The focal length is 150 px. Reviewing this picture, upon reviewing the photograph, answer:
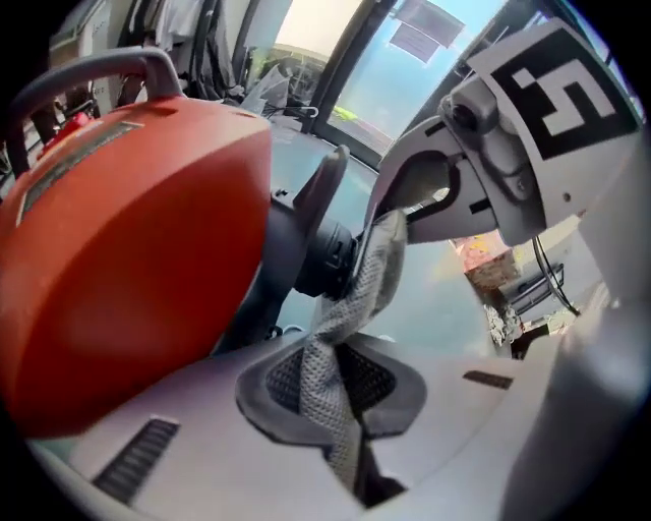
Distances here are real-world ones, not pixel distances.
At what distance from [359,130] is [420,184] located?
4.607 ft

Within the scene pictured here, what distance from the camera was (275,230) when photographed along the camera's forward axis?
0.085 m

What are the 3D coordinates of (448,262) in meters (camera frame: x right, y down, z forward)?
(1.052, 0.034, 1.104)

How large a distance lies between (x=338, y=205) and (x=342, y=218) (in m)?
0.093

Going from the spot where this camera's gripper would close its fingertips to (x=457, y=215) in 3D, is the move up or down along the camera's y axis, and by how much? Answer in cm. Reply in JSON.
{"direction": "up", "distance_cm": 8.2}

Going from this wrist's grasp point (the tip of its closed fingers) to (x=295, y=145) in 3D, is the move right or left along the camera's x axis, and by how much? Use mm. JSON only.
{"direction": "left", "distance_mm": 217}

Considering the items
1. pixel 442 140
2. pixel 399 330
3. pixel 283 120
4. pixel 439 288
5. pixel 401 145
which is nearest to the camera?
pixel 442 140

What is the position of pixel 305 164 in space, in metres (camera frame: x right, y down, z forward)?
(-0.116, -0.574, 0.851)

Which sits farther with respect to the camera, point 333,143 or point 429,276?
point 333,143

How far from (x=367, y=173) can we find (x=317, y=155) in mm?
459

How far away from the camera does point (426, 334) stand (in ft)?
2.075

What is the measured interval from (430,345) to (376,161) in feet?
4.709

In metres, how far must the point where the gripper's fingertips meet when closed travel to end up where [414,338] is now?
0.697

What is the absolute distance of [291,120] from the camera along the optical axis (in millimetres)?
1080

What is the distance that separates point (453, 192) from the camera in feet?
0.266

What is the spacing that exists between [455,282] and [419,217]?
53.58 inches

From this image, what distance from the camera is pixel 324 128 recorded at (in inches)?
44.13

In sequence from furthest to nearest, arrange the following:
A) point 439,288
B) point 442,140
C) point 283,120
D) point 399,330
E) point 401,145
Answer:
point 283,120 → point 439,288 → point 399,330 → point 401,145 → point 442,140

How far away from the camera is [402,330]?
0.583 metres

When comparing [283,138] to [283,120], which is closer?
[283,138]

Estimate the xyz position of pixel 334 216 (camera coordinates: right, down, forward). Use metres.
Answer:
(0.045, -0.199, 0.712)

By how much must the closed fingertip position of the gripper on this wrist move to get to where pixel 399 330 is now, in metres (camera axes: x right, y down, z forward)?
(0.307, 0.252, 0.467)

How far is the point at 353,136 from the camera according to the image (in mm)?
1119

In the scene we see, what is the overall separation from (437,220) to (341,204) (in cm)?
74.5

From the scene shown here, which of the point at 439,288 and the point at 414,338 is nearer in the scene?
the point at 414,338

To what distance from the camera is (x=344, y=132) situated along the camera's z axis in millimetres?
1114

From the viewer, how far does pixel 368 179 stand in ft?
3.686
